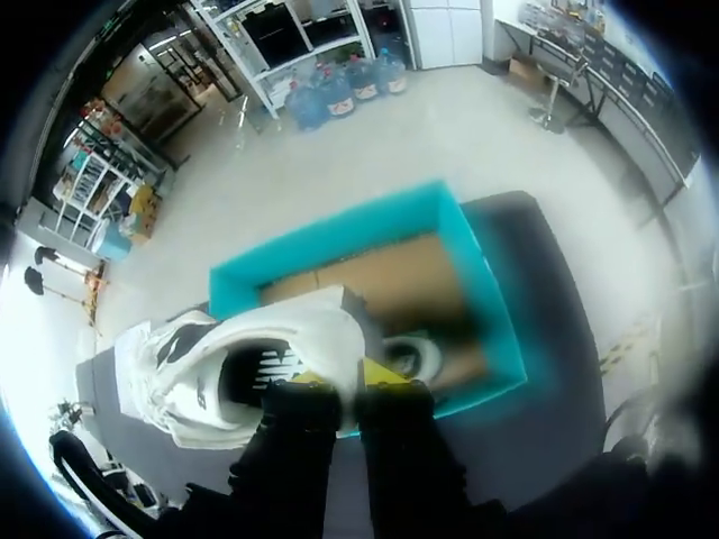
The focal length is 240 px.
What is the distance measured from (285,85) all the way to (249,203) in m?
1.338

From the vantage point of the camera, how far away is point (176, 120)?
3.334 meters

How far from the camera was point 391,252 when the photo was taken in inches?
17.33

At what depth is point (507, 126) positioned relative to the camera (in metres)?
1.339

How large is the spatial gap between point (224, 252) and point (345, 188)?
1.080 metres

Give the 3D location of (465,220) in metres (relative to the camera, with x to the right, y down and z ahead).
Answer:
(0.142, -0.064, 0.268)

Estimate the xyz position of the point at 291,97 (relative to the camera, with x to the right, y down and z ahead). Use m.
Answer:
(-0.495, -1.434, 1.512)

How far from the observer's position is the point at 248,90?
1926mm

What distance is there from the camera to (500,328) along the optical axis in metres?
0.246

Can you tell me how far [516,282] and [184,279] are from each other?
7.595 feet

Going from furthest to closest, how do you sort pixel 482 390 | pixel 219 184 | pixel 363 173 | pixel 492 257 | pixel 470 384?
pixel 219 184, pixel 363 173, pixel 492 257, pixel 470 384, pixel 482 390

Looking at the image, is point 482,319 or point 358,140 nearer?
point 482,319

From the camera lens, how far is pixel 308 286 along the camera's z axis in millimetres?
465

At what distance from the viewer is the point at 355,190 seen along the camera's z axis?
4.979 ft

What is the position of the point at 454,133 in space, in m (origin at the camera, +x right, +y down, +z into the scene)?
(0.773, -1.049, 1.446)

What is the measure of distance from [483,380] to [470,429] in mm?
104

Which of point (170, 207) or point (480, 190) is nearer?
point (480, 190)

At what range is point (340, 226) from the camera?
344 millimetres

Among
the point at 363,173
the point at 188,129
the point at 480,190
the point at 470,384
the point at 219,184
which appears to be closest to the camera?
the point at 470,384

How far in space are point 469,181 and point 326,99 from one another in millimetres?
1327

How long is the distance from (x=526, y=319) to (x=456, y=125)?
1.744 metres

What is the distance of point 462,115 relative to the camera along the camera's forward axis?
1480 millimetres

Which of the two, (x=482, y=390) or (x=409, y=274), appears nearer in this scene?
(x=482, y=390)
